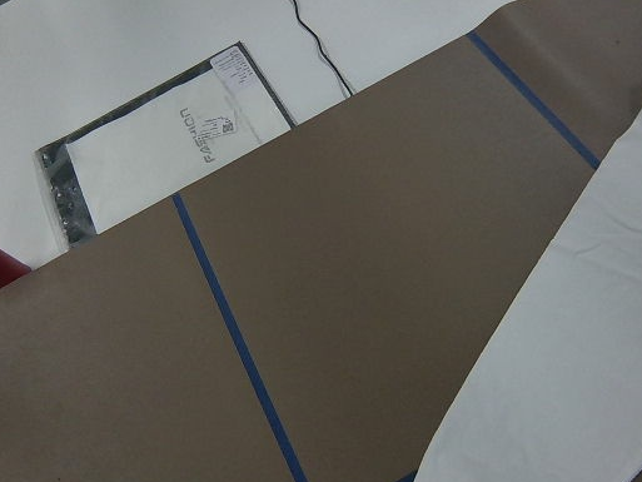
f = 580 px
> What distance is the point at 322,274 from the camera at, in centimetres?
The point at 322,274 sits about 59.6 cm away.
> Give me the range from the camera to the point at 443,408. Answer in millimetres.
I'd say 509 mm.
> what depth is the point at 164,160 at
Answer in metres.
It's roughly 0.848 m from the lens.
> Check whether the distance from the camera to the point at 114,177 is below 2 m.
Yes
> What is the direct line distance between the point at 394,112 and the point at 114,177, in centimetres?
Close to 43.0 cm.
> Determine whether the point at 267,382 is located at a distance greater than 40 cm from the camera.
Yes
